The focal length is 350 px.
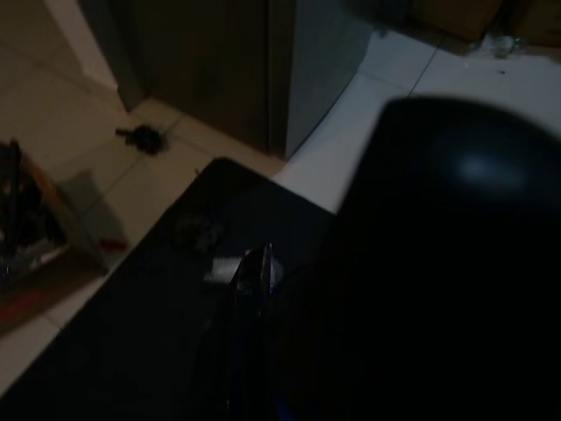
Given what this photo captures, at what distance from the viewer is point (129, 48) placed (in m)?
0.856

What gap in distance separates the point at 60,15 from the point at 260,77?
1.634 ft

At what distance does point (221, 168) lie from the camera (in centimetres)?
87.9

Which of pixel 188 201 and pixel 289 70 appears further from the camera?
pixel 188 201

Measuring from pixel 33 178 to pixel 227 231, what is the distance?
39.2 cm

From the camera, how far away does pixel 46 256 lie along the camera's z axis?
602 millimetres

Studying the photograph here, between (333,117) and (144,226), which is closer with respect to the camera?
(144,226)

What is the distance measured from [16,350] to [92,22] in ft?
2.257

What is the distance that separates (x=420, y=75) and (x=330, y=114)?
324 mm

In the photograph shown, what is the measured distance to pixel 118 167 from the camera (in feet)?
2.883

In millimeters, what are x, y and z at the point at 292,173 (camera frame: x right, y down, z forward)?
(28, -98, 880)

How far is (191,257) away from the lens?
0.758 metres

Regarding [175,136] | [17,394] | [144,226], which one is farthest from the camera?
[175,136]

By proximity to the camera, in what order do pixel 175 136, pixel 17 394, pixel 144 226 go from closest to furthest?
pixel 17 394 → pixel 144 226 → pixel 175 136

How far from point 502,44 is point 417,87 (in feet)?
1.110

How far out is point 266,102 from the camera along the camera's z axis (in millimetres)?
735

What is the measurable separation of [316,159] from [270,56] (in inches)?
12.77

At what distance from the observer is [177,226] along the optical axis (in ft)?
2.506

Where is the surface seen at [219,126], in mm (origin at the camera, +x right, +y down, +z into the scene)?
(-159, -222, 916)

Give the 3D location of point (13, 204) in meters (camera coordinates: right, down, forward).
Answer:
(-0.505, -0.015, 0.663)

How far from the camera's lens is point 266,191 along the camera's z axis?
33.41 inches

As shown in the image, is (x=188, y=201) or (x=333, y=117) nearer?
(x=188, y=201)

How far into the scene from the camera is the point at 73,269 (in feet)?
2.184
